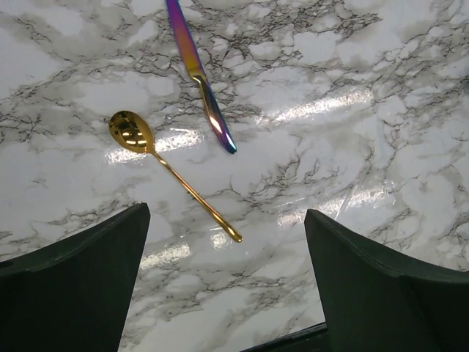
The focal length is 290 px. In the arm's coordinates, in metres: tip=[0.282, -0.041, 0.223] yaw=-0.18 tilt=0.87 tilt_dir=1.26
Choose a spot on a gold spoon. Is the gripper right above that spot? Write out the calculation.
Gold spoon: at (129, 128)
Spot straight below the gripper: (206, 193)
Offset right in the picture ≈ -0.086 m
Offset up in the picture ≈ 0.074 m
Picture right, in the arm's axes = (cos(yaw), sin(yaw)) = (cos(-0.18), sin(-0.18)) = (0.984, -0.179)
Picture up, in the arm's axes = (-sin(yaw), cos(yaw)) = (0.179, 0.984)
Move = offset right × picture right + offset up × picture up = -0.086 × (0.984, -0.179) + 0.074 × (0.179, 0.984) = (-0.071, 0.088) m
Goal = tip + move = (0.282, -0.041) + (-0.071, 0.088) = (0.211, 0.047) m
Length of the move = √((-0.071)² + 0.088²) = 0.113 m
Lined up (within 0.02 m)? 0.113 ≥ 0.02, so no
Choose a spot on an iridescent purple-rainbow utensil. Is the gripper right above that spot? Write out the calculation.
Iridescent purple-rainbow utensil: at (187, 49)
Spot straight below the gripper: (206, 193)
Offset right in the picture ≈ -0.022 m
Offset up in the picture ≈ 0.171 m
Picture right, in the arm's axes = (cos(yaw), sin(yaw)) = (cos(-0.18), sin(-0.18)) = (0.984, -0.179)
Picture up, in the arm's axes = (-sin(yaw), cos(yaw)) = (0.179, 0.984)
Move = offset right × picture right + offset up × picture up = -0.022 × (0.984, -0.179) + 0.171 × (0.179, 0.984) = (0.009, 0.172) m
Goal = tip + move = (0.282, -0.041) + (0.009, 0.172) = (0.291, 0.131) m
Length of the move = √(0.009² + 0.172²) = 0.172 m
Lined up (within 0.02 m)? 0.172 ≥ 0.02, so no
